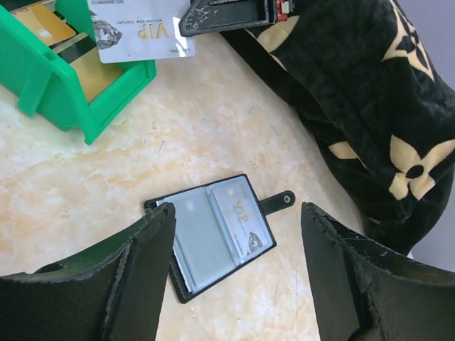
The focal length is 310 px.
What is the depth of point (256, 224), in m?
0.381
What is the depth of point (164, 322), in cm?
27.0
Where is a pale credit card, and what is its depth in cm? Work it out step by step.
Pixel: (137, 32)
Edges: (94, 32), (178, 24)
Apparent span = sqrt((178 - 94)^2 + (32 - 24)^2) = 84 px
Actual span ≈ 7.3 cm
Depth = focal length * actual span / apparent span = 310 * 7.3 / 84 = 26.9 cm
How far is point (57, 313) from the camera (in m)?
0.054
